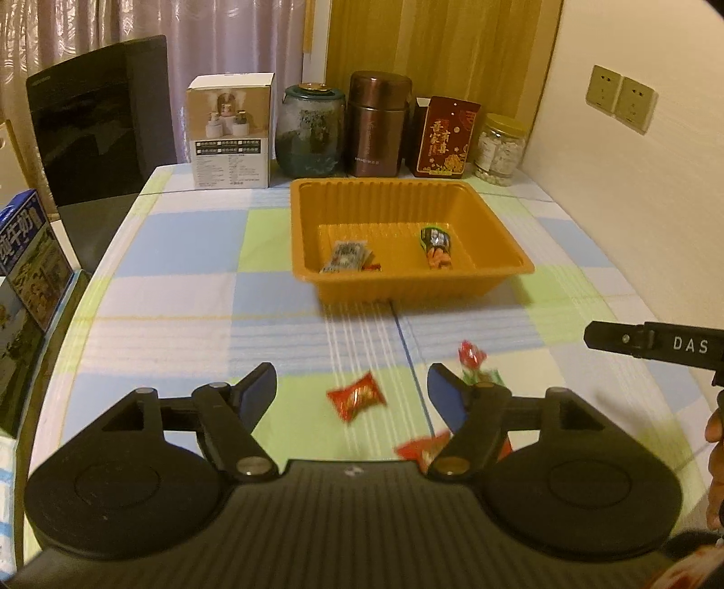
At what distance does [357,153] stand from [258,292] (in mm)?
339

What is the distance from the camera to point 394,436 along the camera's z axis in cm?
26.9

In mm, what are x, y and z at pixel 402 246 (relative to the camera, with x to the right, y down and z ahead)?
(68, -56, 464)

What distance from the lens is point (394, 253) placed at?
45.1 centimetres

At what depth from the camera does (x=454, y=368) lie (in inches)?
12.82

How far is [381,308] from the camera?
37.9cm

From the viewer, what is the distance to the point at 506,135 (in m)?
0.586

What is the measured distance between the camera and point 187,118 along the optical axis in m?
0.433

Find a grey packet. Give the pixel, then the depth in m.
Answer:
(343, 256), 0.398 m

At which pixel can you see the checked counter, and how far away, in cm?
(180, 290), 36.0 cm

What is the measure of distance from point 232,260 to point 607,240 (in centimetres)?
65.9

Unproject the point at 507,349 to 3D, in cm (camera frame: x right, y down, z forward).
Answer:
(17.2, 7.0, 34.6)

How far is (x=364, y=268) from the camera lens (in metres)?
0.407

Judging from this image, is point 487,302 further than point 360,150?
No

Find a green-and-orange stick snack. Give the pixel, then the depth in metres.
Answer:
(436, 248), 0.425 metres

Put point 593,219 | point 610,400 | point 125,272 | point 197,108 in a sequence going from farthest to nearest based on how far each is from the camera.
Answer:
1. point 593,219
2. point 197,108
3. point 125,272
4. point 610,400

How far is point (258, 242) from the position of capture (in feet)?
1.444

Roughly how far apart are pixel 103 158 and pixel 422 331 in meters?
0.781

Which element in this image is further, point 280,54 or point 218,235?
point 280,54

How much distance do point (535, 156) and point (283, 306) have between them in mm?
704
